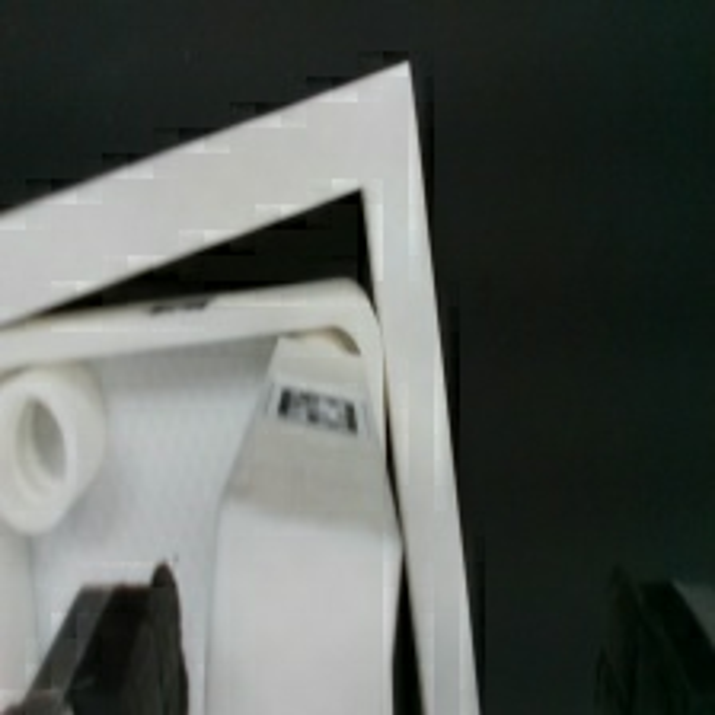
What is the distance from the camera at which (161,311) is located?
0.19 meters

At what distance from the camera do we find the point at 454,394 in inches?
8.46

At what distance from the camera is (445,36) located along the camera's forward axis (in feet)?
0.66

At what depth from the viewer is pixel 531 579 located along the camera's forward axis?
22.5 centimetres

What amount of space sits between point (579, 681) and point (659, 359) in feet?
0.29

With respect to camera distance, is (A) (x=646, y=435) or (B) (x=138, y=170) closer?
(B) (x=138, y=170)

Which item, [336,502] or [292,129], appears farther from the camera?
[292,129]

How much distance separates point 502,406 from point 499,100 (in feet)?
0.24

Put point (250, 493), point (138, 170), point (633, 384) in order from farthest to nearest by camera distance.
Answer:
point (633, 384)
point (138, 170)
point (250, 493)

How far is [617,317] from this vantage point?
0.708 feet

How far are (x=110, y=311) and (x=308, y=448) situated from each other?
0.12m

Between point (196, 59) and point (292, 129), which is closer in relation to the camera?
point (292, 129)

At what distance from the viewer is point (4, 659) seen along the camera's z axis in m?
0.21

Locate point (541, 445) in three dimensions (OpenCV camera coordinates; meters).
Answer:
(0.077, 0.023, 0.219)

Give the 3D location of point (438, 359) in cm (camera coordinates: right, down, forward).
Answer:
(2.8, 0.1, 18.4)

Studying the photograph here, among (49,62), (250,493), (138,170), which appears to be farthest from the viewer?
(49,62)

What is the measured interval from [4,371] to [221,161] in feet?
0.30

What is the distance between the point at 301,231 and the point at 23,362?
0.10 meters

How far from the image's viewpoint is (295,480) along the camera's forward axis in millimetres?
95

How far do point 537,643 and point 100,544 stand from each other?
19.1 cm

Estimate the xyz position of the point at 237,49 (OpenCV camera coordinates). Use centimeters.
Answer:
(-4.9, -6.6, 19.7)

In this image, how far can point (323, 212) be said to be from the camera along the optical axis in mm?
204

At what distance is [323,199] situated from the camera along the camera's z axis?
17.7 cm
